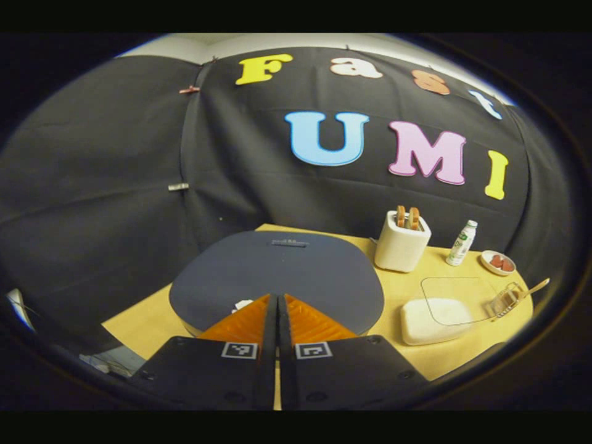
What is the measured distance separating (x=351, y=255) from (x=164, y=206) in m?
0.916

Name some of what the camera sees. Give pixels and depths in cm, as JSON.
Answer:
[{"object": "rice cooker", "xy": [276, 277], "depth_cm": 18.2}]

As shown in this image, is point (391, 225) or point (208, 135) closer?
point (391, 225)

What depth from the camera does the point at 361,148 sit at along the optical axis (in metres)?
0.707

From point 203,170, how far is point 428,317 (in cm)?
108.8

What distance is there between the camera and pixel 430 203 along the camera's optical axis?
712mm

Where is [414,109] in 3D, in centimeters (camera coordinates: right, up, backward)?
(49.2, 51.0, -56.2)

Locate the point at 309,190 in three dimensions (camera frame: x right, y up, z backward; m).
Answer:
(0.060, 0.152, -0.821)

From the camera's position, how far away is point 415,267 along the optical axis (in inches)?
21.26

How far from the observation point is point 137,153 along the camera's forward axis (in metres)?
0.599

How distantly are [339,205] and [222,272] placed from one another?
2.317 ft

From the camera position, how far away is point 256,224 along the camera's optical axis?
0.966 m

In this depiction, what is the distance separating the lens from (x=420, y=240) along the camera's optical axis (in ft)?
1.558

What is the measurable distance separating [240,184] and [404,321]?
0.858 m

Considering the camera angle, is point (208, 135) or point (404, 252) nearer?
point (404, 252)

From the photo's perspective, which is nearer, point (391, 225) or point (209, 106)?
point (391, 225)

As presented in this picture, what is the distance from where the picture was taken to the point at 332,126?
68.9cm

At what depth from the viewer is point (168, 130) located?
70.6cm
